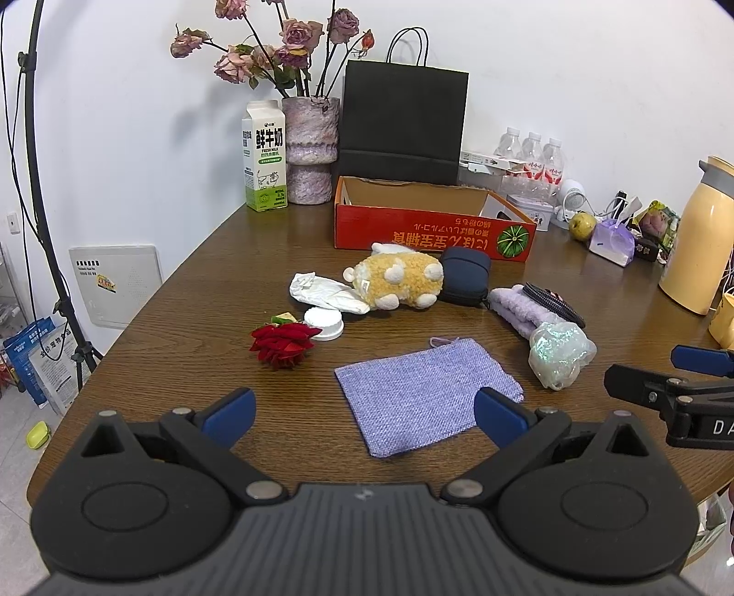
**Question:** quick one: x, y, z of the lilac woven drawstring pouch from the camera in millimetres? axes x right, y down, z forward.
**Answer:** (35, 77, 265)

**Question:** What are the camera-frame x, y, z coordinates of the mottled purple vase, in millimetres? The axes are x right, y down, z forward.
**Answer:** (-107, -377, 611)

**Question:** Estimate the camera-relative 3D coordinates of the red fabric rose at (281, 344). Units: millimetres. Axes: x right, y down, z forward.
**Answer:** (-66, 30, 265)

